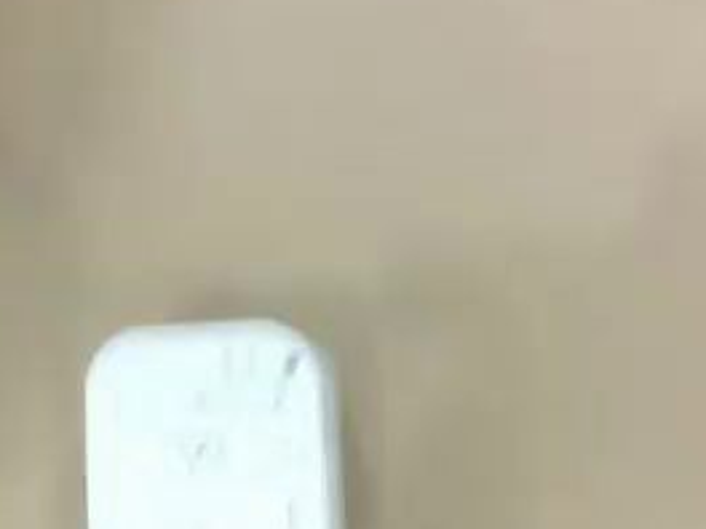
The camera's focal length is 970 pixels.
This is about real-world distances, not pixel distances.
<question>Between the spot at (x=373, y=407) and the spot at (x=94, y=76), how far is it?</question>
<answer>about 15.9cm</answer>
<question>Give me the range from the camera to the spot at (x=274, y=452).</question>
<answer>about 26.6cm</answer>
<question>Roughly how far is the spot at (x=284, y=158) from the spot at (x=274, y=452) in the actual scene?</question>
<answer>about 11.2cm</answer>
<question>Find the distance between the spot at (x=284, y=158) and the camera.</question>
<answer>about 33.4cm</answer>
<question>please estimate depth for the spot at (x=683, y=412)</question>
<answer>about 30.5cm</answer>
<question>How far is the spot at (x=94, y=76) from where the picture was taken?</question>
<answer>about 34.7cm</answer>
